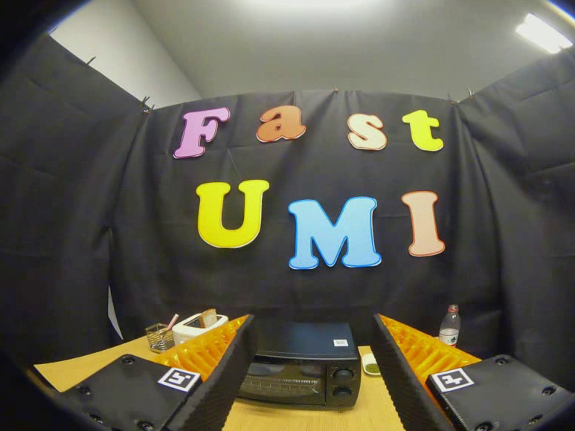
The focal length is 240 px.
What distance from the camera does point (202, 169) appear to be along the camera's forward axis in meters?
1.086

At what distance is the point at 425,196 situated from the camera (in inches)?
36.29

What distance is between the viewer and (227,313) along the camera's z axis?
87.8cm

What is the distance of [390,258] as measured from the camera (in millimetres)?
872

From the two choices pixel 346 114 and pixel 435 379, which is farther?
pixel 346 114

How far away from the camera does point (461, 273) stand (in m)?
0.787

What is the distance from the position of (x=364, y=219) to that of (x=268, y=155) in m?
0.531

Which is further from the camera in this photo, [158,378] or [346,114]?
[346,114]

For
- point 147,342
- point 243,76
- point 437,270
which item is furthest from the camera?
point 243,76

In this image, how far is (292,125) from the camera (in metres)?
1.110

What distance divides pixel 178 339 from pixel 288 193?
2.424 ft

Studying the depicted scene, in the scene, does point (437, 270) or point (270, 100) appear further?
point (270, 100)

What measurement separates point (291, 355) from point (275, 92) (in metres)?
1.377

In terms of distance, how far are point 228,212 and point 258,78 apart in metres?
2.295

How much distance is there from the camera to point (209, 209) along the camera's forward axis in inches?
39.99

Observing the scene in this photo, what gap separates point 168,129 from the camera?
3.878ft

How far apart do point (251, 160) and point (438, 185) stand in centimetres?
85.1

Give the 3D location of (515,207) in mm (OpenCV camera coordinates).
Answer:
(884, -49, 646)

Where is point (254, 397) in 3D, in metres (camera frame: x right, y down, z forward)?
(-0.095, 0.461, 0.391)

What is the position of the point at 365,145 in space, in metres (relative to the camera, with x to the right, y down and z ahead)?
(0.346, -0.372, 1.029)

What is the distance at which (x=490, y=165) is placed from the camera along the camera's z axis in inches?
31.02

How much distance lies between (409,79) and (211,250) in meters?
2.630

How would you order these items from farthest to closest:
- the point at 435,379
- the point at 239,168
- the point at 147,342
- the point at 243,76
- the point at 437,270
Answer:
the point at 243,76
the point at 239,168
the point at 437,270
the point at 147,342
the point at 435,379
